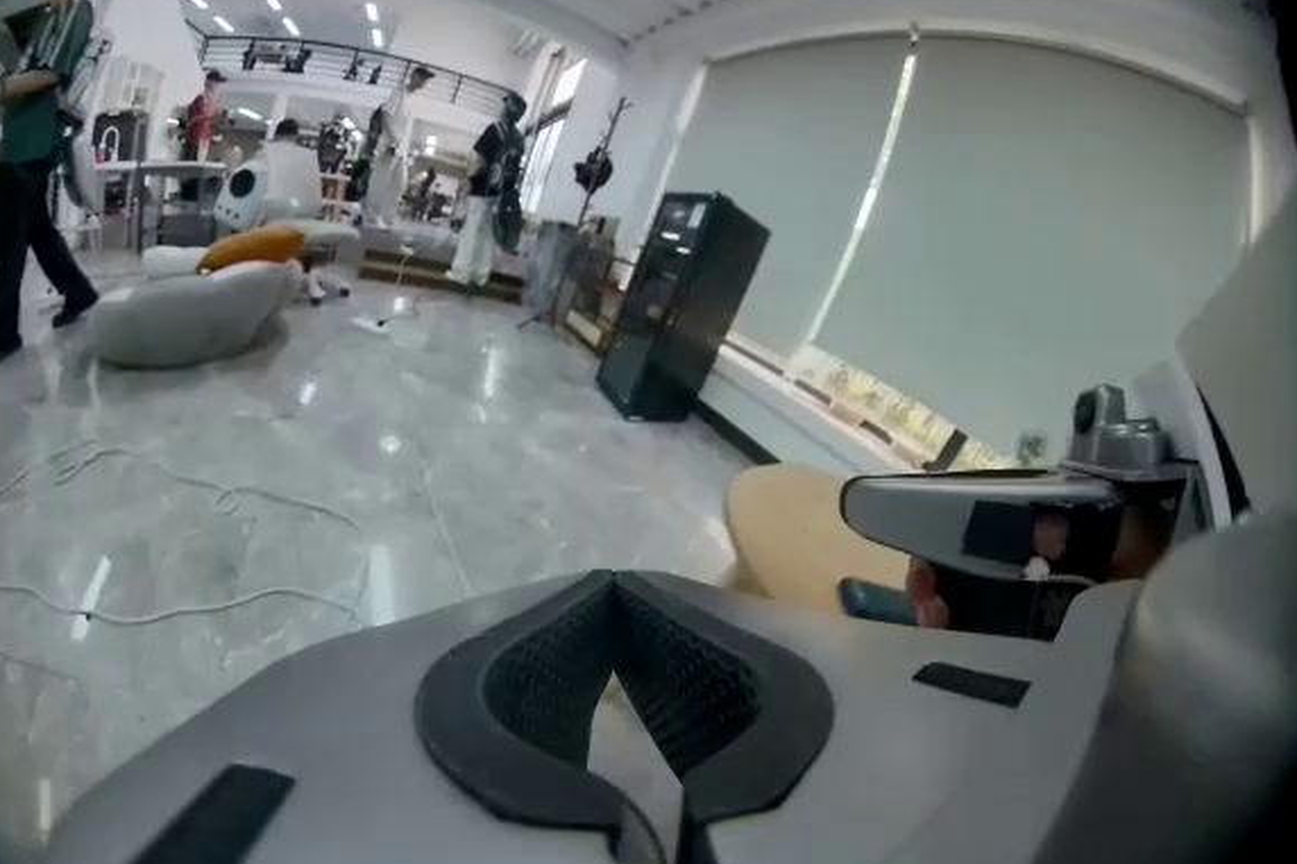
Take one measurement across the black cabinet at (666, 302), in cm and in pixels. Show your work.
True size: about 51.6 cm
Edge pixels: (628, 287), (729, 328)
Size in the image = sqrt((729 - 628)^2 + (328 - 287)^2) = 109 px
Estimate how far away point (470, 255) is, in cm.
259.5
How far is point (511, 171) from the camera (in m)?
2.326
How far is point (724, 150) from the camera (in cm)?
203.3
